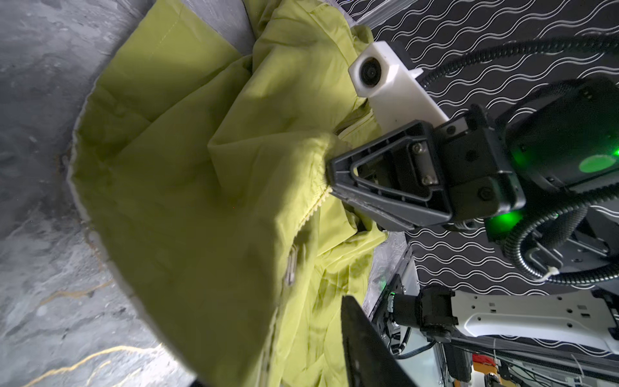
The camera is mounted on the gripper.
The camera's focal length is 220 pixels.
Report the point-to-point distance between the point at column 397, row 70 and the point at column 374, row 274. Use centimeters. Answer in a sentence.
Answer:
The distance is about 44.0 centimetres.
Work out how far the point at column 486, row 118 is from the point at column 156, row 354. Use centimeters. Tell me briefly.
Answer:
Just about 28.0 centimetres.
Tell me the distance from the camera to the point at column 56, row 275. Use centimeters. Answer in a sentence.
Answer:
The depth is 13.6 centimetres.
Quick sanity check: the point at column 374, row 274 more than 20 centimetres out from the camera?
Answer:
yes
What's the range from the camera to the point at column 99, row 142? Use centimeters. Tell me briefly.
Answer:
Depth: 15.6 centimetres.
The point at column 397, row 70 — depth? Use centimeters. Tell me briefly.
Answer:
16.1 centimetres.
